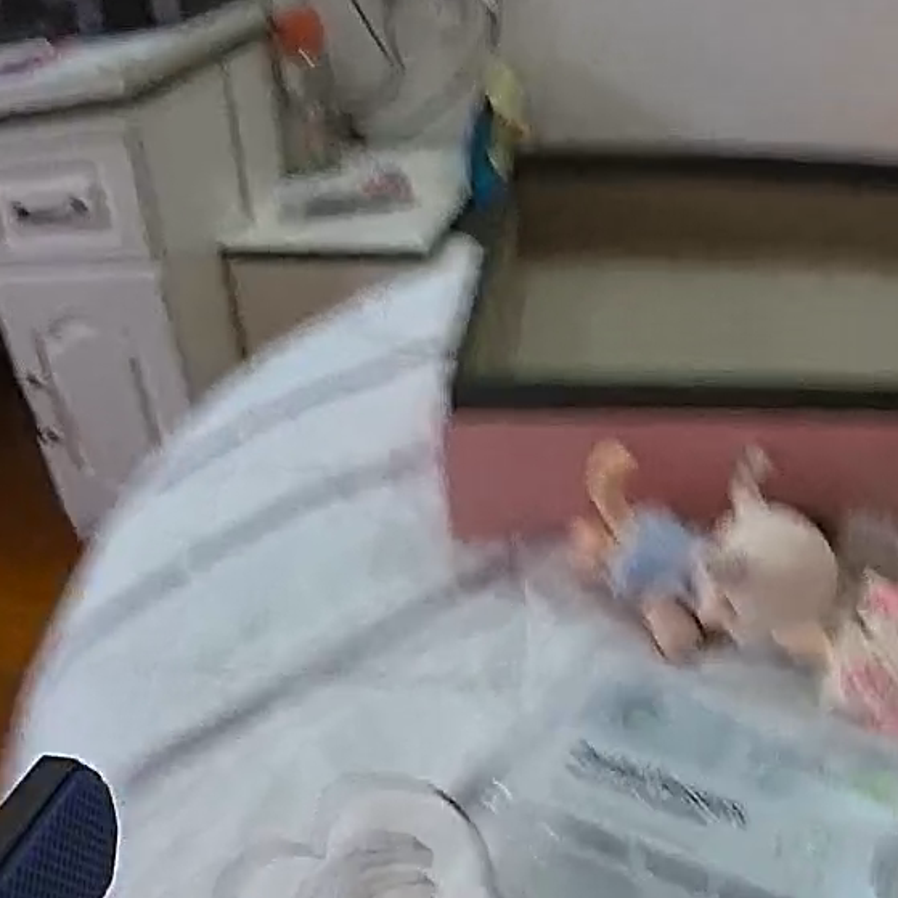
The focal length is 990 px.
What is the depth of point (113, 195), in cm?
110.5
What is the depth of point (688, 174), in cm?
48.0
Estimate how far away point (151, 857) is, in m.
0.221
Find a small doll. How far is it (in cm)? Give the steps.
Position in the image: (641, 556)
Opposite edges: (586, 487), (702, 626)
Size in pixels = √((702 − 586)² + (626 − 487)²) = 181 px
Physical size ≈ 5.3 cm
Depth = focal length × physical size ÷ size in pixels = 990 × 5.3 ÷ 181 = 29.0 cm
